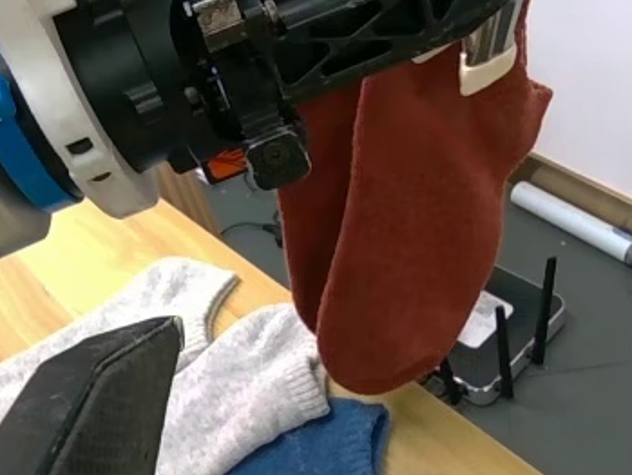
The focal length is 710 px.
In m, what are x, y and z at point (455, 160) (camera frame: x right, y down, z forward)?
(0.046, -0.025, 0.233)

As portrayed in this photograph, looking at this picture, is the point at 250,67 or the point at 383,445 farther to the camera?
the point at 383,445

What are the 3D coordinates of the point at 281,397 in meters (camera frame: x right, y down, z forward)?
(-0.016, 0.077, 0.338)

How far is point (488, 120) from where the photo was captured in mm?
232

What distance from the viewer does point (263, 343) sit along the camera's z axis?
1.239 feet

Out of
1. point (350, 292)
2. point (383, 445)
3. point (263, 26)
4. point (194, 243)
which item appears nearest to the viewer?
point (263, 26)

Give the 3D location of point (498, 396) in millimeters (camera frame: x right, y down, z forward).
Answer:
(265, 230, 1001)

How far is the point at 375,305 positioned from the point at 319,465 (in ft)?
0.29

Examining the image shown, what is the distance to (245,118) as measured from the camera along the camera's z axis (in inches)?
5.96

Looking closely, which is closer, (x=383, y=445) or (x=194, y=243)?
(x=383, y=445)

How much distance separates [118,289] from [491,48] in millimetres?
336

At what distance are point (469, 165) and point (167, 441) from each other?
0.21m

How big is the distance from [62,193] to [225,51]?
5.4cm

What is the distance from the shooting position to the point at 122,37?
14.8cm

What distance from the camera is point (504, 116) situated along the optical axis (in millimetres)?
232

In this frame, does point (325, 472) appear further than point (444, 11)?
Yes

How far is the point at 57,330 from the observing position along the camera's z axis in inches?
16.98

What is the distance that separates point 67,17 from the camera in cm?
14.8

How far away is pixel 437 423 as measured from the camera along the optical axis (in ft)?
1.06

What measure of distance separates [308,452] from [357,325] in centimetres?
7.8

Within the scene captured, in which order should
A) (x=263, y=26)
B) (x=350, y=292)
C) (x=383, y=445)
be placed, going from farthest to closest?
(x=383, y=445) > (x=350, y=292) > (x=263, y=26)

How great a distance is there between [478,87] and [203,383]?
0.748 ft

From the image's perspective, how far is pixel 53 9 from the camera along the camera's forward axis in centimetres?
14.6
